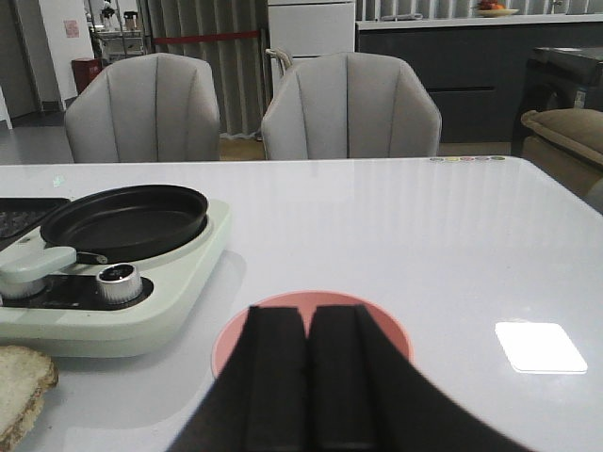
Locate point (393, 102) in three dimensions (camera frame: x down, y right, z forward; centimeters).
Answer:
(-30.5, 25.6, 125.8)

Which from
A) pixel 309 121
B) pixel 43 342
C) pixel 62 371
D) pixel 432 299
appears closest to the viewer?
pixel 43 342

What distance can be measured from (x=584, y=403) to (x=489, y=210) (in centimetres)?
35.5

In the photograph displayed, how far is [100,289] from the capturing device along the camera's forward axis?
0.374 m

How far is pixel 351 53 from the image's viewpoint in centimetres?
133.9

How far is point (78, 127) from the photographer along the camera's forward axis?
4.554 feet

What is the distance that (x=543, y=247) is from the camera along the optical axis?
1.809ft

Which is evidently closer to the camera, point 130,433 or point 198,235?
point 130,433

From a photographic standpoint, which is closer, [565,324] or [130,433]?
[130,433]

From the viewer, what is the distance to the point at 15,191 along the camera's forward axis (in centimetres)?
80.0

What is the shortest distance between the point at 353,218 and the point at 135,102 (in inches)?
41.25

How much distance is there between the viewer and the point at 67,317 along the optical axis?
1.187ft

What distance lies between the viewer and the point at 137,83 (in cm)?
143.9

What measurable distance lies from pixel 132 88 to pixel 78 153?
0.255m

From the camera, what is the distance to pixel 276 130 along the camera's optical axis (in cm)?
123.4

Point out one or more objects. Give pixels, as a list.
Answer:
- pink bowl [386, 325]

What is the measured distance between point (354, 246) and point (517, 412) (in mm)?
275

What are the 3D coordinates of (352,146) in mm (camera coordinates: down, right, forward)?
(-195, 154, 1316)
